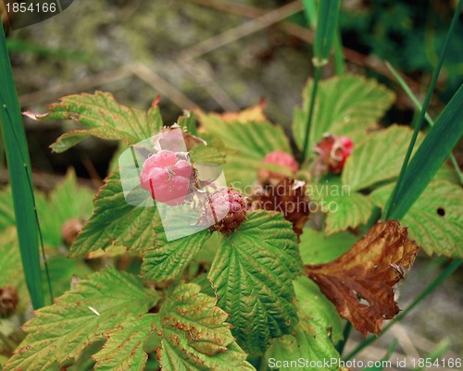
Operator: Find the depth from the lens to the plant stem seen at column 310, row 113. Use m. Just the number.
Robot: 0.306
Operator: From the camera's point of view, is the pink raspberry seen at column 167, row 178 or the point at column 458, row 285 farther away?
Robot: point at column 458, row 285
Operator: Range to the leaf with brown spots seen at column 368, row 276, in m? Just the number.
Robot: 0.243
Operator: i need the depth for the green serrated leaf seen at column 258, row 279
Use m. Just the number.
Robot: 0.222
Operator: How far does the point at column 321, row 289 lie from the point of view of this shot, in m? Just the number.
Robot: 0.253
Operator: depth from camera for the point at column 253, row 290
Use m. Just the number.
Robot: 0.221
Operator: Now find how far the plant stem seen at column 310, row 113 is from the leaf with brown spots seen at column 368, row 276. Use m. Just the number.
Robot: 0.084
